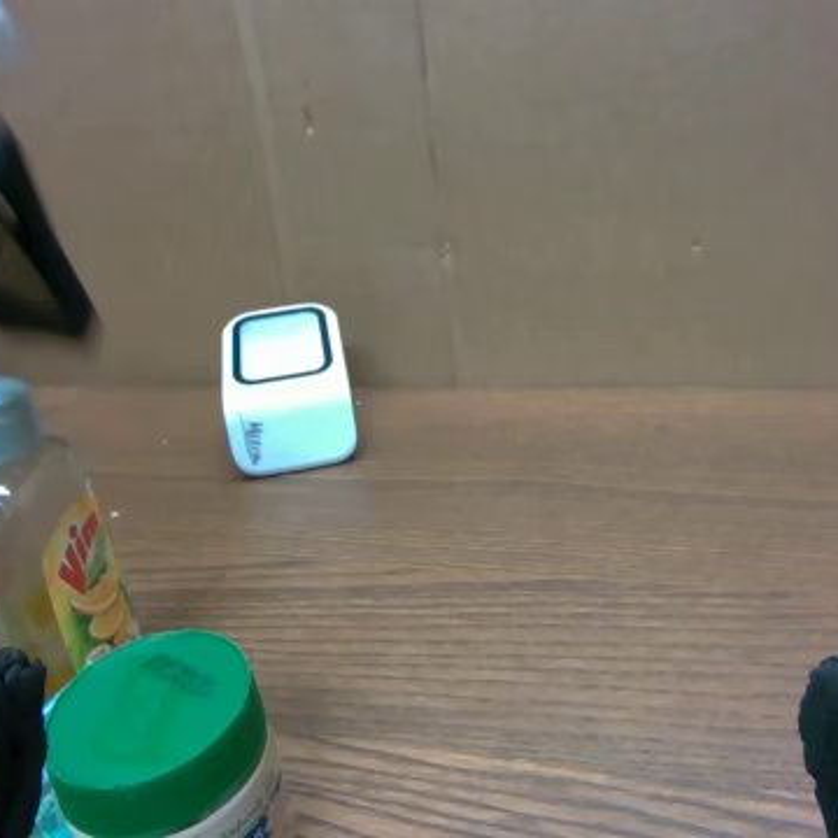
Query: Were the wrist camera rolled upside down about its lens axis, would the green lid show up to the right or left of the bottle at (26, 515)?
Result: left
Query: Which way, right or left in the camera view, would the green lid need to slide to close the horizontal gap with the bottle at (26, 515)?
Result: left
